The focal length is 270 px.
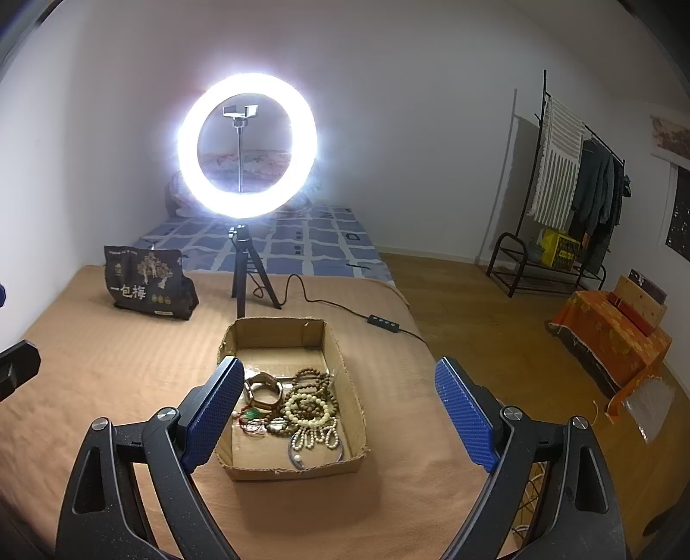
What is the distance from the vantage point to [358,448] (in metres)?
0.28

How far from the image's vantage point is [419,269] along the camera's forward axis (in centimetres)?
174.2

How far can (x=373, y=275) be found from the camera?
806 mm

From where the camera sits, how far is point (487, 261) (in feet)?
6.58

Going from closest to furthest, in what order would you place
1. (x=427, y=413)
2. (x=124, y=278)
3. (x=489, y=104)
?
(x=427, y=413), (x=124, y=278), (x=489, y=104)

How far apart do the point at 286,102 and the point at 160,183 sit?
3.336 ft

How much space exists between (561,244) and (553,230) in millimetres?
132

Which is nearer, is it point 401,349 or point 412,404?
point 412,404

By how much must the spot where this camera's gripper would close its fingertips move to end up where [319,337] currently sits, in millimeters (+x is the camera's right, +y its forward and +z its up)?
(-37, 337, -55)

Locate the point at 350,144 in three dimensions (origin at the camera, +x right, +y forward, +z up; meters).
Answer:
(0.069, 1.489, 0.888)

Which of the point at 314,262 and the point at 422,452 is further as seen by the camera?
the point at 314,262

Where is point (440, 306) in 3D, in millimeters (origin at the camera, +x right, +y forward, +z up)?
(541, 1343, -110)

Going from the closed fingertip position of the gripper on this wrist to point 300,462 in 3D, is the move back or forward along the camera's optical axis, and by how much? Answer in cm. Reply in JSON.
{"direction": "forward", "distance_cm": 14.4}

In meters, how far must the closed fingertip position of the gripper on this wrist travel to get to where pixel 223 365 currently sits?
0.06

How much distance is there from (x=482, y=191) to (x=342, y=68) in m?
1.34

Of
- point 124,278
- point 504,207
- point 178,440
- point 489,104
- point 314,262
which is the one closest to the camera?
point 178,440

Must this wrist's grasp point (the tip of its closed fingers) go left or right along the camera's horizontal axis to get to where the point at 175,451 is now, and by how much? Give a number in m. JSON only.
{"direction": "left", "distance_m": 0.049}

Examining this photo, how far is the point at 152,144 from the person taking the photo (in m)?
0.82

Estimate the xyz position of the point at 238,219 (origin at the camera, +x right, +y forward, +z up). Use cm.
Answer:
(-18.2, 44.7, 12.2)

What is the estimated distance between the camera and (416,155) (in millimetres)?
1564

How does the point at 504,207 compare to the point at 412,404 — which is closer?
the point at 412,404

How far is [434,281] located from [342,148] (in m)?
1.02

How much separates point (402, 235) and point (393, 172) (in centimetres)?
45.9

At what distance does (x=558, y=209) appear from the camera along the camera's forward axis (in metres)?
1.39

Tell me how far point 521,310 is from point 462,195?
3.031ft

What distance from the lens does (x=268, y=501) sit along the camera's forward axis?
0.23 m

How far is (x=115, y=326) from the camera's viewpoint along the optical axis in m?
0.41
